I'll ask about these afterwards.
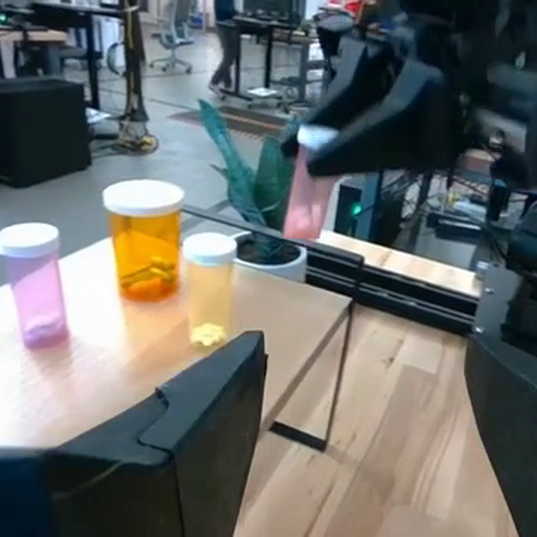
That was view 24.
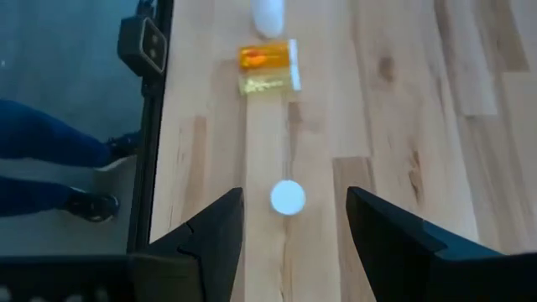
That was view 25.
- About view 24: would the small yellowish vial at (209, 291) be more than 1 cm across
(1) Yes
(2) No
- (1)
